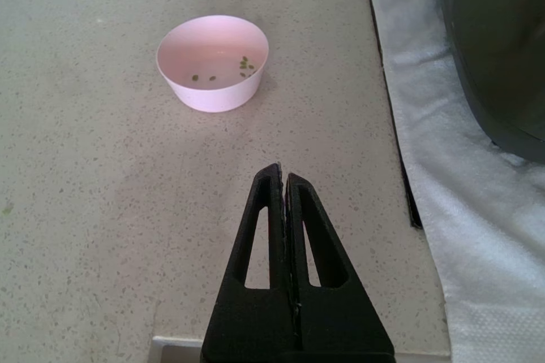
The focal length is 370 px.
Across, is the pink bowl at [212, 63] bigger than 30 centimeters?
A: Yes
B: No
B
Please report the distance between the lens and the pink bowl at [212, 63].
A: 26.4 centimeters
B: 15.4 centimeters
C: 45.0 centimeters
C
